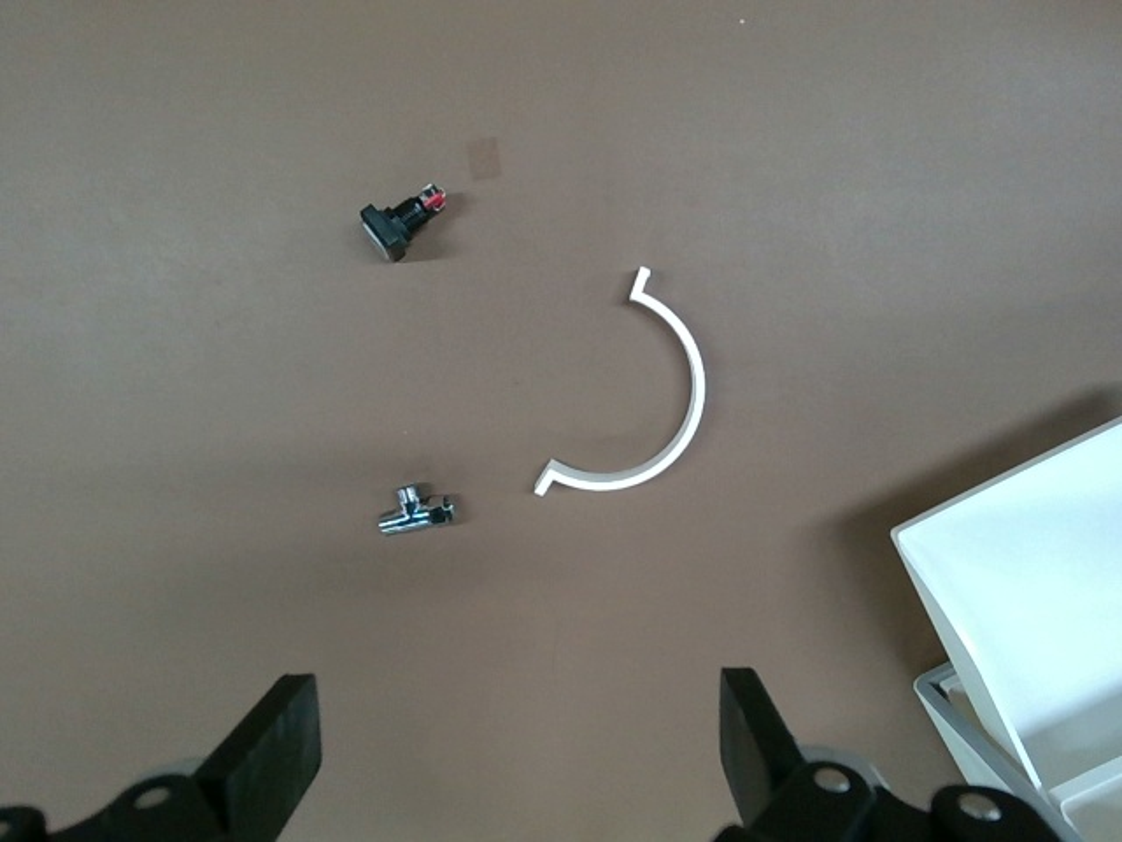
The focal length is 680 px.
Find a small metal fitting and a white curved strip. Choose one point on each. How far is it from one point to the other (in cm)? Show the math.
Small metal fitting: pixel (414, 513), depth ≈ 55.1 cm
White curved strip: pixel (558, 472), depth ≈ 54.3 cm
Difference across the image ≈ 12.1 cm
Depth difference = 55.1 - 54.3 = 0.8 cm
Straight-line distance = sqrt(difference across the image^2 + depth difference^2) = sqrt(12.1^2 + 0.8^2) = 12.1 cm
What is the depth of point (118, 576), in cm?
58.4
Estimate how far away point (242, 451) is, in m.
0.563
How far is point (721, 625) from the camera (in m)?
0.573
